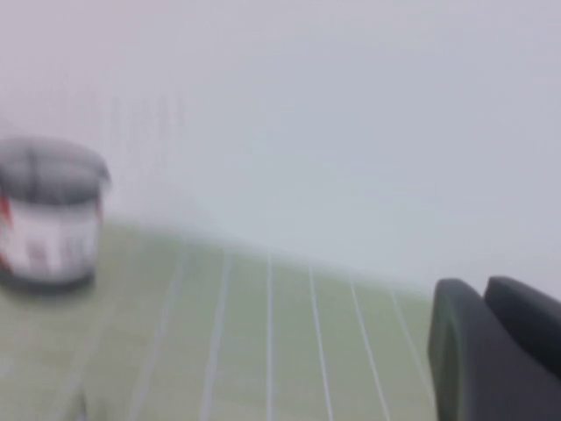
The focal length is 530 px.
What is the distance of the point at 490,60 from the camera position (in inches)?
20.50

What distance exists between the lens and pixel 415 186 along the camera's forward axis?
0.575 metres

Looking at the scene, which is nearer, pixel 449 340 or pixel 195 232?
pixel 449 340

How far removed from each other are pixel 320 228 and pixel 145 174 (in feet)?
0.669

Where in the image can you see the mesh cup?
(47, 215)

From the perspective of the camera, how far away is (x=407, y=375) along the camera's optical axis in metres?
0.483

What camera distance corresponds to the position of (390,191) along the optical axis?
1.898 ft

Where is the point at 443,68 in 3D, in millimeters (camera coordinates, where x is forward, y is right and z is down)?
(525, 168, -146)

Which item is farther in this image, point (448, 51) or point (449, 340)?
point (448, 51)

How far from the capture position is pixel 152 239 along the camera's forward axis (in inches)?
23.54

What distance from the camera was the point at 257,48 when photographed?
52.5 centimetres

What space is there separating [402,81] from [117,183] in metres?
0.324

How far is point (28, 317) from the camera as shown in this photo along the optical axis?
16.90 inches

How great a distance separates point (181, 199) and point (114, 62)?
15.8 cm

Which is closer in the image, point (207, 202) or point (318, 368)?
point (318, 368)

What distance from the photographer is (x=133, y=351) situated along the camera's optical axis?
422 mm

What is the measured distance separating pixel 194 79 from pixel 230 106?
0.046 metres

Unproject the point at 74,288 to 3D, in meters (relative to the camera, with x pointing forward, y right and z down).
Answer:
(0.454, -0.169, 0.061)
